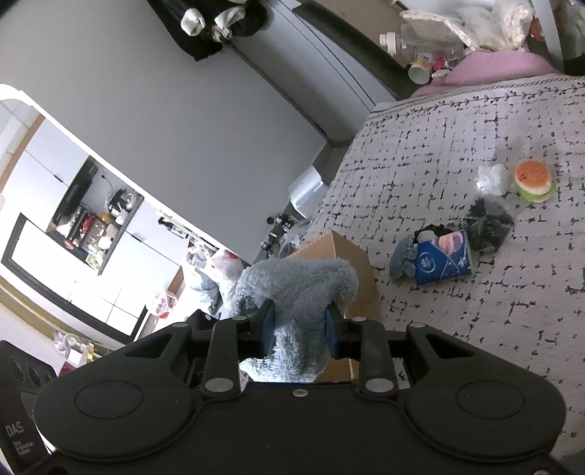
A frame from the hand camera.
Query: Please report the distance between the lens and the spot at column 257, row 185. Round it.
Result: 1.46 metres
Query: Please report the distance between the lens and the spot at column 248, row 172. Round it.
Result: 1.42 metres
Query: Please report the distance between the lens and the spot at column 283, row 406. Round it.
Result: 0.05 metres
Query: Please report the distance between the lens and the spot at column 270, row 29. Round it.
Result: 1.03 metres
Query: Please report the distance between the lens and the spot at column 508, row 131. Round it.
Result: 0.30 metres
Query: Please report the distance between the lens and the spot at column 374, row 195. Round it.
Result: 0.47 metres
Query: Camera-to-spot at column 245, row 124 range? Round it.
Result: 1.37 metres
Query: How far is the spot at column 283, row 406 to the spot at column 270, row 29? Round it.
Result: 1.45 metres
